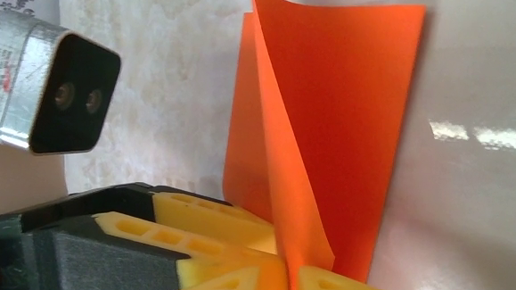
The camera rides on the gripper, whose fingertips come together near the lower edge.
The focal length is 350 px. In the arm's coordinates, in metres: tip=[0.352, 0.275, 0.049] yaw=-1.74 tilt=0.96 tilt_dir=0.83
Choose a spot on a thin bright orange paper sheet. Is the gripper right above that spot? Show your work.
Thin bright orange paper sheet: pixel (324, 72)
Where the gripper would land: (364, 256)
Error right in the picture ~ -0.013 m
Error up in the picture ~ 0.063 m
Picture right, in the arm's axes = (cos(yaw), sin(yaw)) = (cos(-1.74), sin(-1.74)) = (-0.168, -0.986)
Picture up, in the arm's axes = (-sin(yaw), cos(yaw)) = (0.986, -0.168)
Move = error right * picture right + error up * picture up = -0.013 * (-0.168, -0.986) + 0.063 * (0.986, -0.168) = (0.064, 0.002) m
New position = tip + move = (0.352, 0.275) + (0.064, 0.002) = (0.416, 0.277) m
Length of the move = sqrt(0.064**2 + 0.002**2) = 0.064 m
Lined up (within 0.02 m)? 0.064 >= 0.02, so no
